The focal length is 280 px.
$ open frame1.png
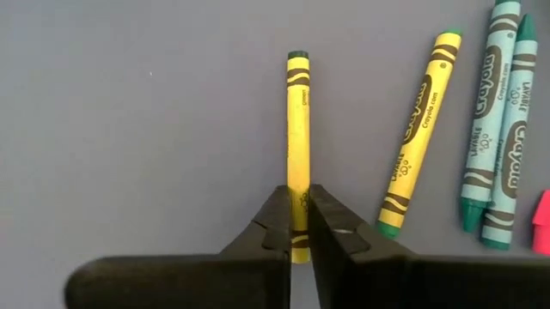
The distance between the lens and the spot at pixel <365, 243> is six centimetres.
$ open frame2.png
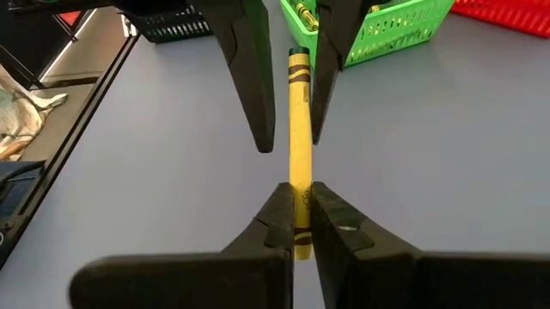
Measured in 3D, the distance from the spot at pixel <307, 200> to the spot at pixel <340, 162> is thirteen centimetres.
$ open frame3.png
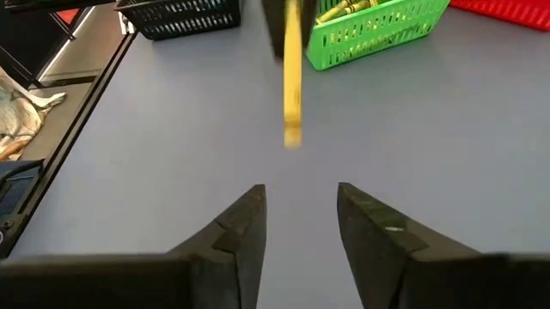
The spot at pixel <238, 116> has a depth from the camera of twenty-seven centimetres.
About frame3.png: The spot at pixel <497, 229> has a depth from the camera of seventeen centimetres.
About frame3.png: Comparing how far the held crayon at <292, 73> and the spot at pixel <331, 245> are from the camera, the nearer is the held crayon at <292, 73>.
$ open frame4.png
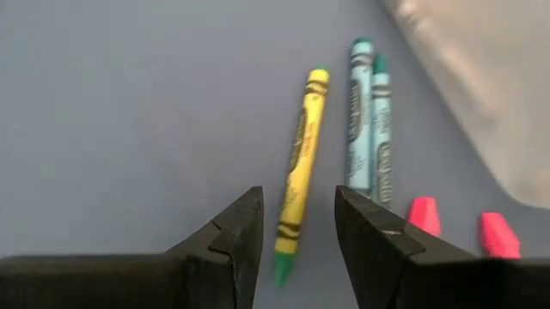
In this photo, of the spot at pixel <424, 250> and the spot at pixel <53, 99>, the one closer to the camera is the spot at pixel <424, 250>.
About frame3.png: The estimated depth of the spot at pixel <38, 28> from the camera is one hundred ninety-nine centimetres.
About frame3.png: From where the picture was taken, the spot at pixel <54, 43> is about two hundred ten centimetres away.
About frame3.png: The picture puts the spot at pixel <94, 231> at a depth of twenty-two centimetres.
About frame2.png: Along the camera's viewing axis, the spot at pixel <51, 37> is two hundred seven centimetres out.
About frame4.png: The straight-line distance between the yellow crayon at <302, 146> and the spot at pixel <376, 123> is three centimetres.
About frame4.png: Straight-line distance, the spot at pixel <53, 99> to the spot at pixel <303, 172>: ten centimetres.
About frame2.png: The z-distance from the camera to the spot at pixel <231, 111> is twenty-eight centimetres.
